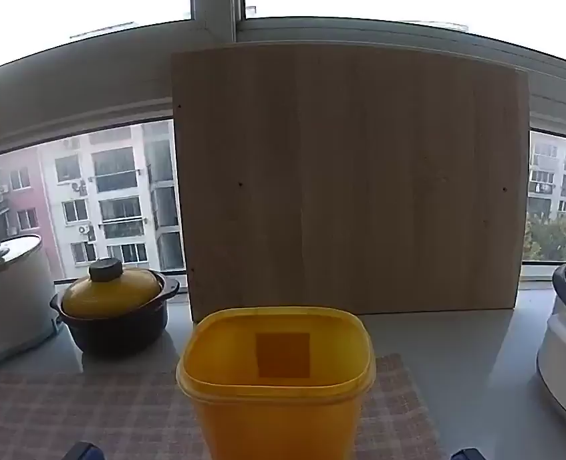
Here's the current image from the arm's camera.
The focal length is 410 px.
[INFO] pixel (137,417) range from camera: 0.411m
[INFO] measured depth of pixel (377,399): 0.431m
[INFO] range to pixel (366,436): 0.378m
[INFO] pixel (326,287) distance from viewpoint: 0.619m
